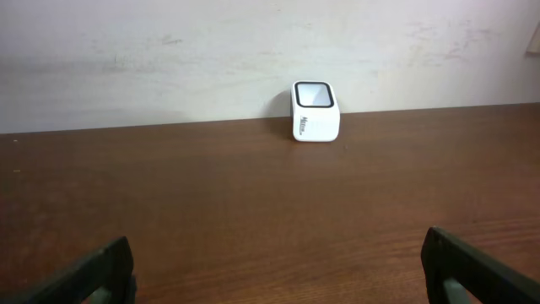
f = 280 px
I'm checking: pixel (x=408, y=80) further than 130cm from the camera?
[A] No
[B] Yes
A
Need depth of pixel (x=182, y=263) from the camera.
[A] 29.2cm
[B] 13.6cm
A
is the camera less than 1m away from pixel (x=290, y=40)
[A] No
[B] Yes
B
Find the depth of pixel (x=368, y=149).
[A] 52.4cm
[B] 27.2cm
A
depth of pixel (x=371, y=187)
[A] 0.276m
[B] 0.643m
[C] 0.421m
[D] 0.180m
C
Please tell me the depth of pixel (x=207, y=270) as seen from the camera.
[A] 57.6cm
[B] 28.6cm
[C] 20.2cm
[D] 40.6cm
B
